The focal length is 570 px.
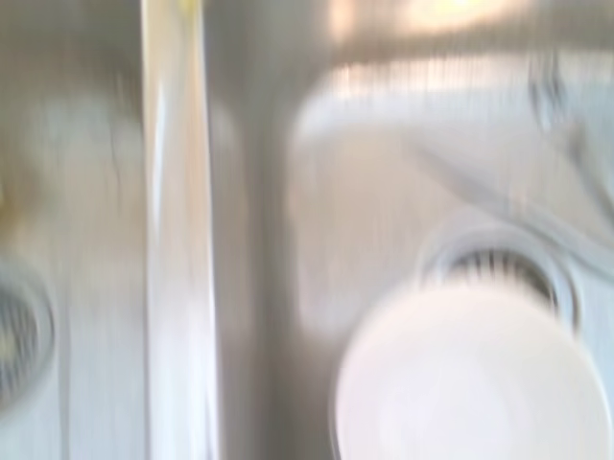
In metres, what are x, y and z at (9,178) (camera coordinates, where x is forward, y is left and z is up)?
(0.374, 0.197, 0.035)

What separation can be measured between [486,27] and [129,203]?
26.0 centimetres

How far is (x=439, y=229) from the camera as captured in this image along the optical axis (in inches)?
14.65

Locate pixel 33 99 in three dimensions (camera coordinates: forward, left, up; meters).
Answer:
(0.383, 0.186, 0.089)

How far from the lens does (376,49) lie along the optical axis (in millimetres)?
383

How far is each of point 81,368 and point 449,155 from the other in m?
0.27

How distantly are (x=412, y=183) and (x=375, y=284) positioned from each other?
0.07 metres

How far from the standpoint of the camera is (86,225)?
0.37m

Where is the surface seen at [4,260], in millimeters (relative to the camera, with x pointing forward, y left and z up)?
(365, 195, -17)

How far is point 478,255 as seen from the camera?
36.6 cm

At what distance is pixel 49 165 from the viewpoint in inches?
14.84

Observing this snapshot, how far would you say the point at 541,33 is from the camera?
0.38 meters

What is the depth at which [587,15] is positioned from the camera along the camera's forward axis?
1.244ft

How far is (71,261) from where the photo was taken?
0.37 meters

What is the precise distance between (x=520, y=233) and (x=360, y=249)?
0.335ft

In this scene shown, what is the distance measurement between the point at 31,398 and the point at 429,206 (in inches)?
10.79

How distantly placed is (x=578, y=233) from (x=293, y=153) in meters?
0.19

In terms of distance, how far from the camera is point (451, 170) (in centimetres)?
37.8
